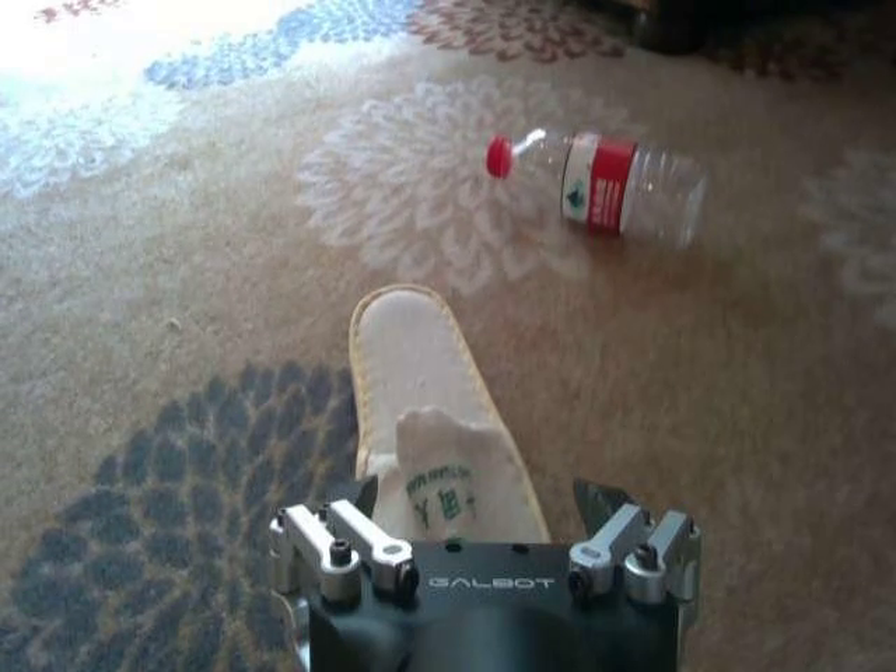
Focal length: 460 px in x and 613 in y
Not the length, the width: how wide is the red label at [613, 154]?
It's about 3.0 centimeters across.
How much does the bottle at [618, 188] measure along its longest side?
21.6 centimeters, roughly.
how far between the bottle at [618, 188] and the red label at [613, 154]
Best guess: 2.5 centimeters.
